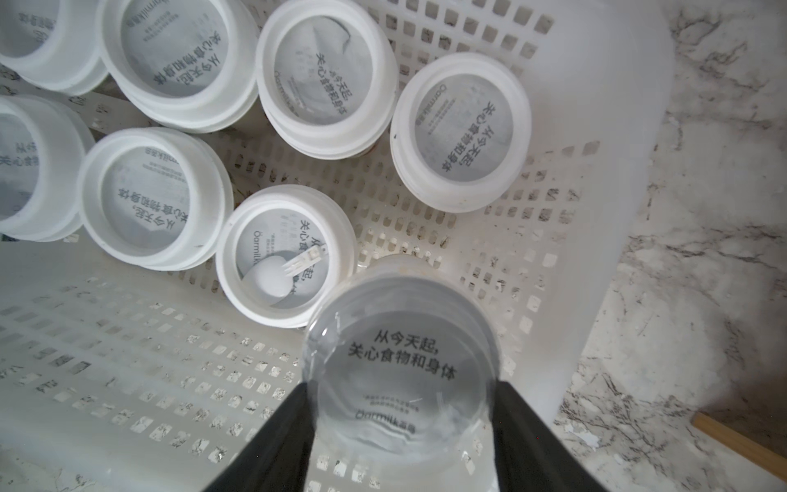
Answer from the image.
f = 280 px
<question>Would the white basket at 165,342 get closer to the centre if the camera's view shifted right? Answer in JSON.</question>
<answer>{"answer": "no"}</answer>
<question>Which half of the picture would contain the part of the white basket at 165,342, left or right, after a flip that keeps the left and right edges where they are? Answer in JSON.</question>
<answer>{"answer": "left"}</answer>
